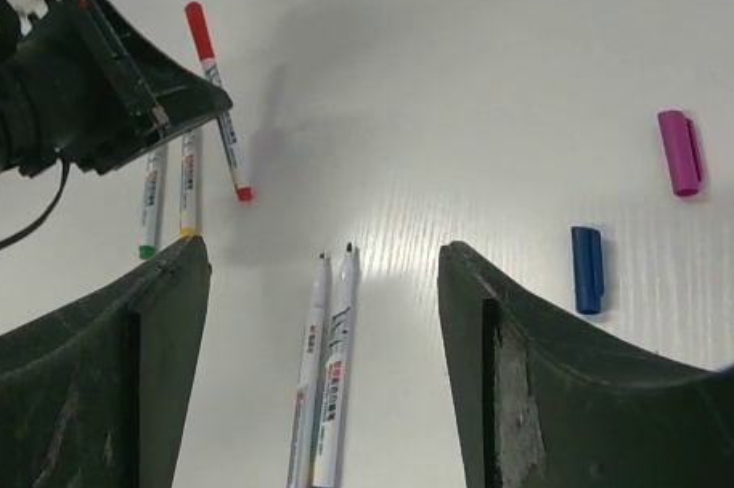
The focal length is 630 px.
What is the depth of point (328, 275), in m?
0.363
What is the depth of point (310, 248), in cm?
37.8
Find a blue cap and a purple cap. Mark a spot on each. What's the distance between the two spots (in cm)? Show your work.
Blue cap: at (587, 249), depth ≈ 29.1 cm
Purple cap: at (676, 126), depth ≈ 29.5 cm
Offset in the image plane ≈ 7.2 cm
Depth offset = 29.5 - 29.1 = 0.4 cm
Distance = √(offset in the image plane² + depth offset²) = √(7.2² + 0.4²) = 7.2 cm
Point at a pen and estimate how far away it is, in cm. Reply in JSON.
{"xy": [297, 482], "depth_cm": 31.3}
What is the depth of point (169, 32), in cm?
55.0
